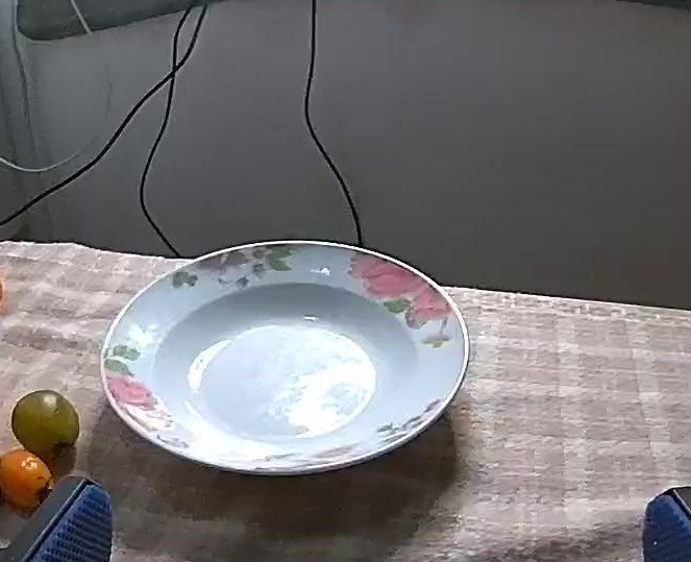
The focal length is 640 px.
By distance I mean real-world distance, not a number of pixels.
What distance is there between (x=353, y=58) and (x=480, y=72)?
0.124 meters

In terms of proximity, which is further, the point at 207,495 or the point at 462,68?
the point at 462,68

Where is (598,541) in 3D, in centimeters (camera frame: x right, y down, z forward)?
(10.6, 10.9, 24.0)

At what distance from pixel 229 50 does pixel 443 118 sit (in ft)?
0.742

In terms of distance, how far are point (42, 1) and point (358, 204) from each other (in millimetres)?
426

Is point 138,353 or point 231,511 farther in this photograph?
point 138,353

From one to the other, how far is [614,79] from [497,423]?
1.369ft

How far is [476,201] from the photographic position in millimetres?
659

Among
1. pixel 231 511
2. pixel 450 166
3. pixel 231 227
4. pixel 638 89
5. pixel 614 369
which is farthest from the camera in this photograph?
pixel 231 227

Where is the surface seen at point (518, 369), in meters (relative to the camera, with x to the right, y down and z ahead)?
(0.094, 0.048, 0.339)

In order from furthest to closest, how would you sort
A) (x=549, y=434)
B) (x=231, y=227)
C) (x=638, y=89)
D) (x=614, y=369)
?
(x=231, y=227) → (x=638, y=89) → (x=614, y=369) → (x=549, y=434)

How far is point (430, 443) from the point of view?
0.292 m

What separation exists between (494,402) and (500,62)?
386 millimetres

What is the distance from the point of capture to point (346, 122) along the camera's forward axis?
0.639 meters

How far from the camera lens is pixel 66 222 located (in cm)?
76.1

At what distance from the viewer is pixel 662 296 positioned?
67.3 cm

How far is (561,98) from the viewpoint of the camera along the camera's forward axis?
0.586 m

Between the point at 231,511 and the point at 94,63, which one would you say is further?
the point at 94,63

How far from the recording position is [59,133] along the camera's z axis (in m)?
0.698

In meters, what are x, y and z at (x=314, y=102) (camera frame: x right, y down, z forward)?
(-0.032, -0.180, 0.634)

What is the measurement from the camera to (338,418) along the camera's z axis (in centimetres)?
29.3

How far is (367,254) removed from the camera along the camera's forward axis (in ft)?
1.224

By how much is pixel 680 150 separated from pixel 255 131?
1.449 feet
